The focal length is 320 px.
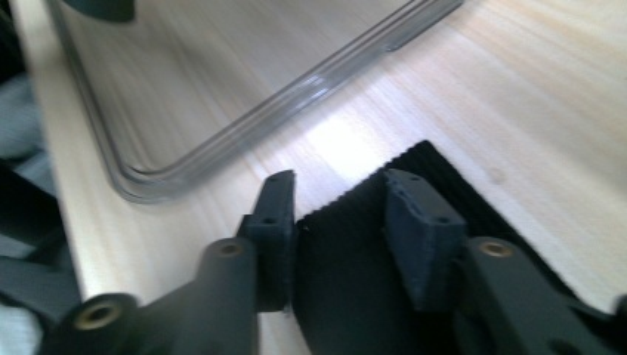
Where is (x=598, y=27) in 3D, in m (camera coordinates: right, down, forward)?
(0.113, -0.059, 0.126)

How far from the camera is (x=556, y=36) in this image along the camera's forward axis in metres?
0.129

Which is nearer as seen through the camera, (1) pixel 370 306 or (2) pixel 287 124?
(1) pixel 370 306

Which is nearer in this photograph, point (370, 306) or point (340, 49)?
point (370, 306)

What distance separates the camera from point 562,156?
0.358ft

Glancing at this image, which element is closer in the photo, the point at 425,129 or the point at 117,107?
the point at 425,129

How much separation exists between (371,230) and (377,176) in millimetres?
22

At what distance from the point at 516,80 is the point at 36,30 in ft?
0.928

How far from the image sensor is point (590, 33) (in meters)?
0.126

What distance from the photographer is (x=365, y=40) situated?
0.148m

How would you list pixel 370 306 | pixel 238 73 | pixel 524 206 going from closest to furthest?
pixel 370 306 → pixel 524 206 → pixel 238 73

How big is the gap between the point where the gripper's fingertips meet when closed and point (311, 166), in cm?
2.1

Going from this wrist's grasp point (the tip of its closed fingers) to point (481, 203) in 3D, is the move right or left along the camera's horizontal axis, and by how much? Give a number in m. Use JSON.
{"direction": "right", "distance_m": 0.047}

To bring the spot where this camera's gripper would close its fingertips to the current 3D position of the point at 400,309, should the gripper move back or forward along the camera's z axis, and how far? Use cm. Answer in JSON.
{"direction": "back", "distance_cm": 3.3}

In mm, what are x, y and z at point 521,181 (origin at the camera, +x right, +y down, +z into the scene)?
(71, 2, 109)

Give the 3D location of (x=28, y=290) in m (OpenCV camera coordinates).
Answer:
(-0.189, 0.076, 0.212)

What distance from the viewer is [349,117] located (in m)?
0.134

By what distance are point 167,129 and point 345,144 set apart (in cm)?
8.6

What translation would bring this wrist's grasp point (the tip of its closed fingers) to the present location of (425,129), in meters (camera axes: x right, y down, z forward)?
(0.035, -0.025, 0.012)

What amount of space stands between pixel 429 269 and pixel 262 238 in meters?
0.036

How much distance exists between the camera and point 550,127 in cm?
11.4

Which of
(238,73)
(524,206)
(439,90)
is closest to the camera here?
(524,206)

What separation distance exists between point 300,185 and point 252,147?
0.029 meters

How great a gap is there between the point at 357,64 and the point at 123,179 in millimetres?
115

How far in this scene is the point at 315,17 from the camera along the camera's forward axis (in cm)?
16.1

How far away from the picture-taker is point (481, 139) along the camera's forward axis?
118 mm

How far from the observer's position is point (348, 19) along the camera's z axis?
0.510 feet
